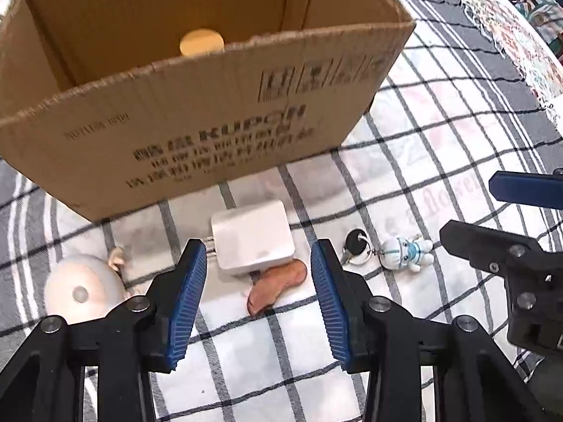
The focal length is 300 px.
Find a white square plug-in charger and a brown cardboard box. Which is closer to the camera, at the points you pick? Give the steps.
White square plug-in charger: at (252, 237), depth ≈ 20.7 cm
Brown cardboard box: at (93, 103), depth ≈ 10.9 cm
Depths: 10.9 < 20.7
Closer: brown cardboard box
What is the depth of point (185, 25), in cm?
25.3
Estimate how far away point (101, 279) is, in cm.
18.5
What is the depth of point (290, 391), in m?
0.185
